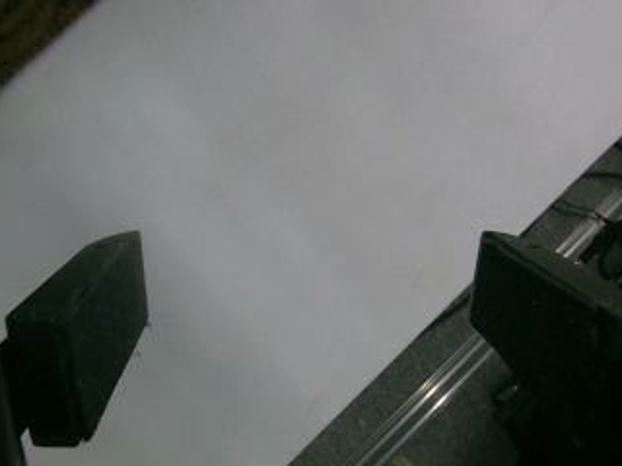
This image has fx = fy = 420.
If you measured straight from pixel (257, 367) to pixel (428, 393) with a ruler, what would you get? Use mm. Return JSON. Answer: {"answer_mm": 962}
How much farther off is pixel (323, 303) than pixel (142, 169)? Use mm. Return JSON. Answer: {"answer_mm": 31}
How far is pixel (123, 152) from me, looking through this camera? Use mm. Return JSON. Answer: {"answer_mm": 162}
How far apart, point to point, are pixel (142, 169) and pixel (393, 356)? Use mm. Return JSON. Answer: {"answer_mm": 145}
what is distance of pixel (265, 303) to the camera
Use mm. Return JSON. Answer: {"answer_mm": 187}
